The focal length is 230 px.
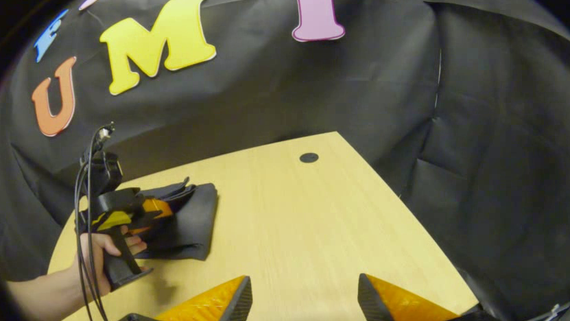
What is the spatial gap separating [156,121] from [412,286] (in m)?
0.763

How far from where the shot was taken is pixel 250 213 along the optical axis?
45.6 cm

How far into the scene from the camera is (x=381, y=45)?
58.2 cm

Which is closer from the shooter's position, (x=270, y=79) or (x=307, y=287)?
(x=307, y=287)

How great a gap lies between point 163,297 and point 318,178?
456 mm

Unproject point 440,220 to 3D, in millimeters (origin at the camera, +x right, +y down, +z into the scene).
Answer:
(688, 278, 762)

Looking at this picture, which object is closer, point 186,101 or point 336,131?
point 186,101

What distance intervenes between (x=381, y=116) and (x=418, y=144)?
0.219 m

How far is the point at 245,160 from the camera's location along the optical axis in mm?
668

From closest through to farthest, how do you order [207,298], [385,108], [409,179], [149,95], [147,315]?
1. [207,298]
2. [147,315]
3. [149,95]
4. [385,108]
5. [409,179]

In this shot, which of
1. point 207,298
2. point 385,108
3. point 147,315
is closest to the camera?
point 207,298

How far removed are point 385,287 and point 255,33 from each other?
65.3 cm

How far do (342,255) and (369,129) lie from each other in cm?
54.2

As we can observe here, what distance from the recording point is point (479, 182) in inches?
22.46

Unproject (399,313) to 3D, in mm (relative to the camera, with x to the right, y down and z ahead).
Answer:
(56, 84, 72)

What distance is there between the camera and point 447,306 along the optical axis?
18.3cm

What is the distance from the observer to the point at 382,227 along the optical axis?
0.359m

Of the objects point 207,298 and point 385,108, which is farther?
point 385,108

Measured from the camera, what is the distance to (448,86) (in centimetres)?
58.3

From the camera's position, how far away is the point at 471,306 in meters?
0.163

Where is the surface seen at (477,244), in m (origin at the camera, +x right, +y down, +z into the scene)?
(0.803, 0.363, 0.588)

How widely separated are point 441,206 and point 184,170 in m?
1.021

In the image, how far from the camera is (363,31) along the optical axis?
555 mm
